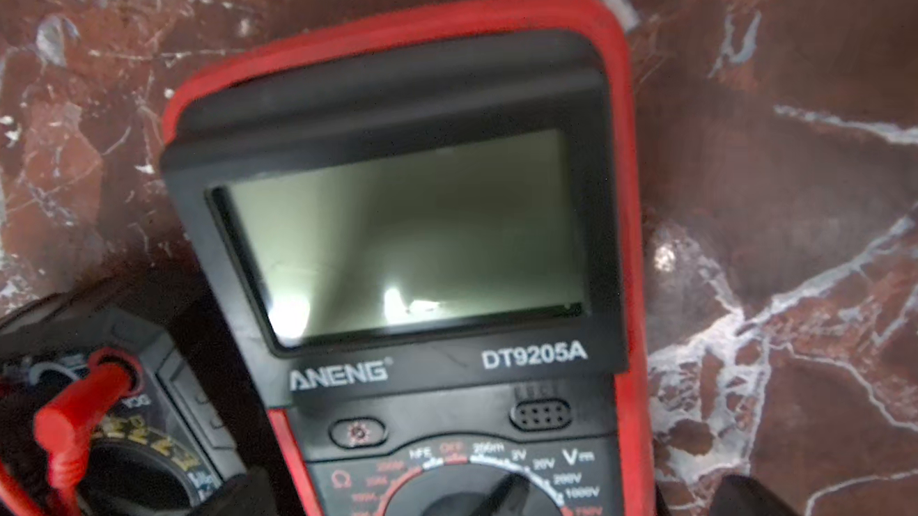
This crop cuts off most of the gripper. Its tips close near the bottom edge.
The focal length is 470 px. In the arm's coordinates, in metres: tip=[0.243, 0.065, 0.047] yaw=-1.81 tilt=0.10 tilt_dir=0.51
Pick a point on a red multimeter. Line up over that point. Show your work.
Red multimeter: at (414, 275)
Going straight down, the gripper lands at: (492, 454)
Error right in the picture: about -0.016 m
Error up in the picture: about 0.040 m
Picture right, in the arm's axes = (cos(yaw), sin(yaw)) = (cos(-1.81), sin(-1.81)) = (-0.237, -0.972)
Picture up, in the arm's axes = (-sin(yaw), cos(yaw)) = (0.972, -0.237)
Move = error right * picture right + error up * picture up = -0.016 * (-0.237, -0.972) + 0.040 * (0.972, -0.237) = (0.043, 0.006) m
Target = tip + move = (0.243, 0.065) + (0.043, 0.006) = (0.286, 0.071) m
Distance to move = sqrt(0.043^2 + 0.006^2) = 0.043 m
Lined up to begin with (within 0.02 m)? 0.043 >= 0.02, so no
